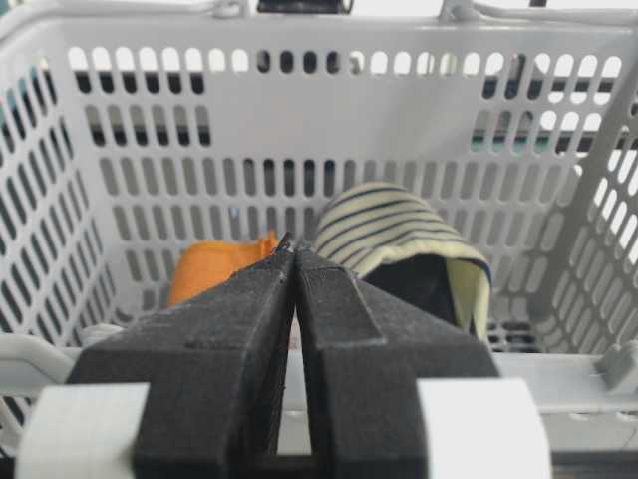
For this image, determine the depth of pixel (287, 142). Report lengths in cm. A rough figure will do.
51 cm
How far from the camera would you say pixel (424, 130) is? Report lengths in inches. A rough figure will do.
20 in
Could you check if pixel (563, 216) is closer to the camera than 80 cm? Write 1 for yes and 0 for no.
1
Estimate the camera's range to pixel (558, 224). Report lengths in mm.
567 mm
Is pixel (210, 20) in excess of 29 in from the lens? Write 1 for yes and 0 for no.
0
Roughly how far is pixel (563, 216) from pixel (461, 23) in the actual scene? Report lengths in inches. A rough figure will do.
8 in
